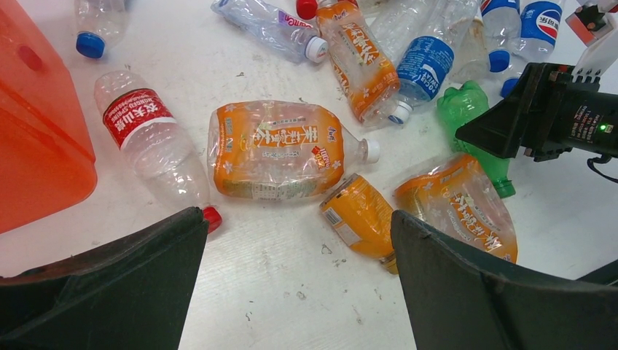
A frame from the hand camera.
Rotate this picture by 180°. Which side is the green bottle located at <462, 103> on relative to the small orange bottle located at <366, 71>, right or left?
left
For an arm entering from the left edge of the camera's view, which of the green bottle located at <462, 103> or the small orange bottle located at <366, 71> is first in line?
the small orange bottle
